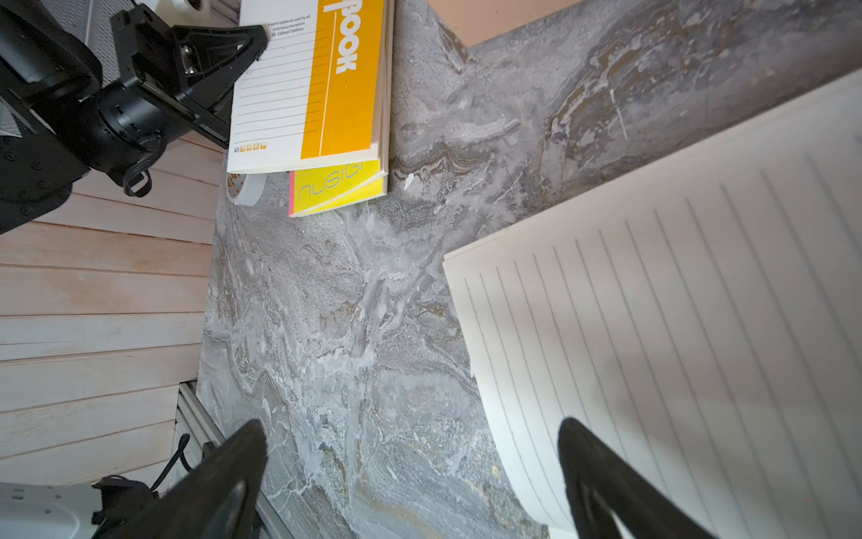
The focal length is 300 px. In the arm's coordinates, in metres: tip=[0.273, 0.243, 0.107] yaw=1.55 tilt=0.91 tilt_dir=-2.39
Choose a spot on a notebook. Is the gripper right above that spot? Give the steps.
Notebook: at (327, 79)
Spot straight below the gripper: (512, 393)
Offset right in the image: about -0.129 m
Offset up in the image: about 0.205 m
Image right, in the arm's axes = (cos(yaw), sin(yaw)) = (cos(1.55), sin(1.55)) = (0.021, 1.000)
Image up, in the arm's axes = (-sin(yaw), cos(yaw)) = (-1.000, 0.021)
Move = offset right * image right + offset up * image up = -0.129 * (0.021, 1.000) + 0.205 * (-1.000, 0.021) = (-0.208, -0.125) m
Target = tip + move = (0.273, 0.243) + (-0.208, -0.125) = (0.065, 0.118) m
Length of the move = sqrt((-0.208)^2 + (-0.125)^2) = 0.243 m
Lined up (within 0.02 m)? 0.243 >= 0.02, so no
